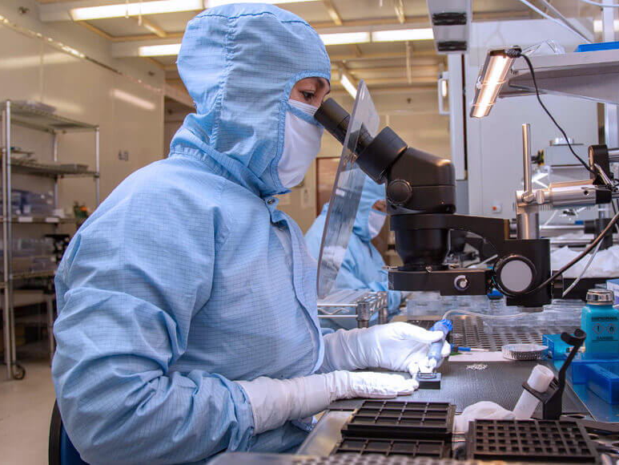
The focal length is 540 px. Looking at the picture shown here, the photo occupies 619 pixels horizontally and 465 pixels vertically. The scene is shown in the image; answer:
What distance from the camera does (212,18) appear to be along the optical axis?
1162 mm

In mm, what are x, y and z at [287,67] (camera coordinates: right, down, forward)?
(-48, -362, 1186)

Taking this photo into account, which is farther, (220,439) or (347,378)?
(347,378)

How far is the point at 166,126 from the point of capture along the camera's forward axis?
9.10m

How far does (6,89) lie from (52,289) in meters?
1.94

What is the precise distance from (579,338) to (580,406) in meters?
0.18

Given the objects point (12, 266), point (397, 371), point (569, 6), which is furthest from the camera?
point (12, 266)

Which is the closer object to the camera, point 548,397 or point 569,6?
point 548,397

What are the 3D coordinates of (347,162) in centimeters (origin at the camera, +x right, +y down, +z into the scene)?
(7, -12, 94)

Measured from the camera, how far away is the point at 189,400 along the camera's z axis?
897 mm

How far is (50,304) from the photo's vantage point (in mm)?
4998

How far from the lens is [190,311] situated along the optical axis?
943 mm

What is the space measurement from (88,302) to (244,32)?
64 centimetres

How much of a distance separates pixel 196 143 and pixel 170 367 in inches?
18.8

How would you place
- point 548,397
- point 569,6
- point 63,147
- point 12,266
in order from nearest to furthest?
point 548,397, point 569,6, point 12,266, point 63,147

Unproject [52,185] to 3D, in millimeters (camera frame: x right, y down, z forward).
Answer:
(-2741, -500, 5744)

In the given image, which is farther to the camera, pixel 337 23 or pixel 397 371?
pixel 337 23

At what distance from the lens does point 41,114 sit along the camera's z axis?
4877 millimetres

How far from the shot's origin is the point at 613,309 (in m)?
1.15

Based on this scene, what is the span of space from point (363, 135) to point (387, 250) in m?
6.41

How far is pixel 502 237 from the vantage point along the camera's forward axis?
91 centimetres

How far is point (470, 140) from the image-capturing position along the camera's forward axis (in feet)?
10.3

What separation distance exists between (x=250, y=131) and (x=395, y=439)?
0.70 m
